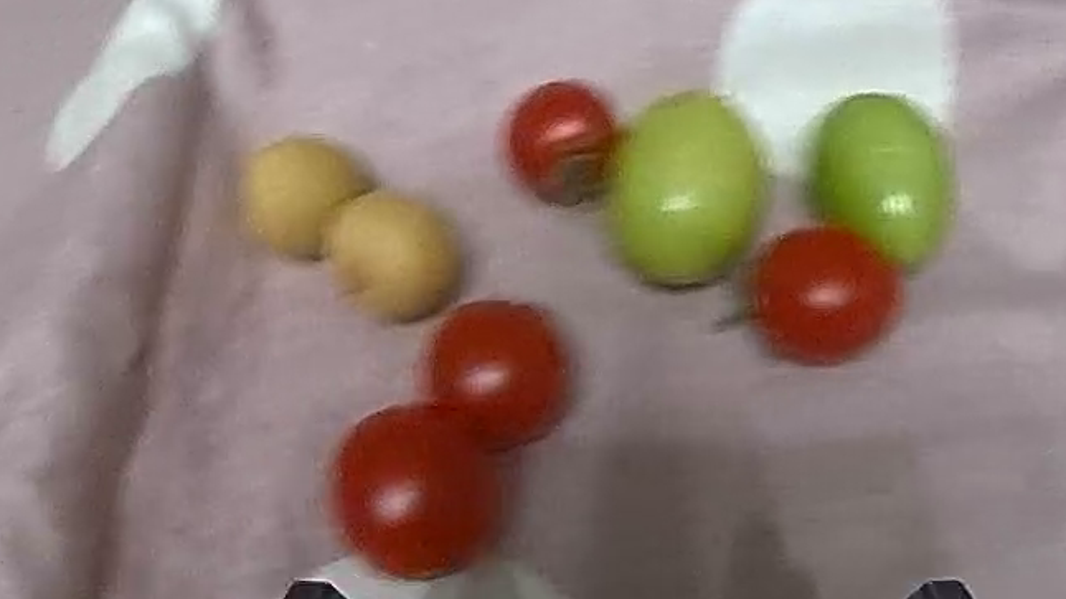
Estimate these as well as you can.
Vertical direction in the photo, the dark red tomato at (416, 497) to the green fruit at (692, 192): up.
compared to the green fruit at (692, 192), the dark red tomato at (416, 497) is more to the left in this shot.
